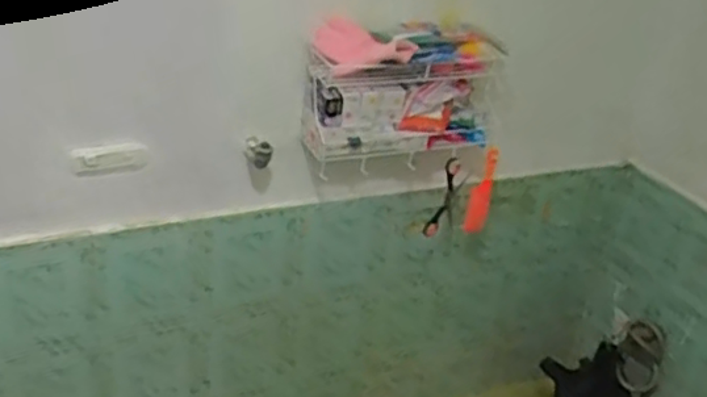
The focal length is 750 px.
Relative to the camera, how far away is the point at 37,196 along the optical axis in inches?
52.74

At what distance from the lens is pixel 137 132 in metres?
1.393

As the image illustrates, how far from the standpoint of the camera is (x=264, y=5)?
138.1 cm

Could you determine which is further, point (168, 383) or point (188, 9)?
point (168, 383)

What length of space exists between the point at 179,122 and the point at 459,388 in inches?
49.87

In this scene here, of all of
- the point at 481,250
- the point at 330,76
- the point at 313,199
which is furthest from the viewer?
the point at 481,250

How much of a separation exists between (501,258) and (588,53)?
591mm

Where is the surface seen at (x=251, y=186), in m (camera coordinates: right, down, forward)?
(-0.210, -0.026, 1.541)

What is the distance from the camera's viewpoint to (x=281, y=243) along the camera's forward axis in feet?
5.356

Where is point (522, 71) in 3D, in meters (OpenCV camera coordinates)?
(0.442, -0.332, 1.957)

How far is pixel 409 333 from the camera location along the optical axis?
199.4 cm

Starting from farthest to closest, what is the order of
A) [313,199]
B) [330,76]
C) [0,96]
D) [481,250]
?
[481,250] → [313,199] → [330,76] → [0,96]

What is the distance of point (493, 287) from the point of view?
81.49 inches

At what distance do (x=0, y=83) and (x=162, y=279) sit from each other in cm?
50.4

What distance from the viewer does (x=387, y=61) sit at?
1.397 metres

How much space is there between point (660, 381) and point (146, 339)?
1331 millimetres

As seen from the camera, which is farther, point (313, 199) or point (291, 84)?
point (313, 199)

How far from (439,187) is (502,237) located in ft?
1.234

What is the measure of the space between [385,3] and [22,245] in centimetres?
80.9

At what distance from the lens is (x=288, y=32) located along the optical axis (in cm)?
142.3

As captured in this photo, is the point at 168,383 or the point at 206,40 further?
the point at 168,383

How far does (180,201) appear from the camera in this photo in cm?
148.6

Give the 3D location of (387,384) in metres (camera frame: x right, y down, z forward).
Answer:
(0.092, 0.513, 2.063)
